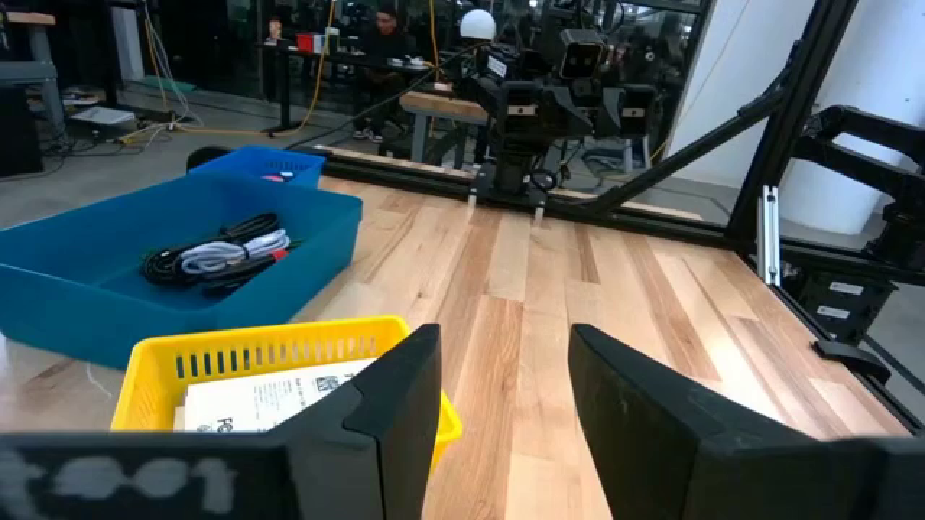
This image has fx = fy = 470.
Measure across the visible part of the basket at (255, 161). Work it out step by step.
Actual size ≈ 12.7 cm
Edge pixels: (213, 158), (319, 170)
Apparent size = √((319 - 213)² + (170 - 158)²) = 107 px
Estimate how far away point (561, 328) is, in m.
0.444
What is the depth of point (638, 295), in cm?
53.0
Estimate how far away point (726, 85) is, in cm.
374.6
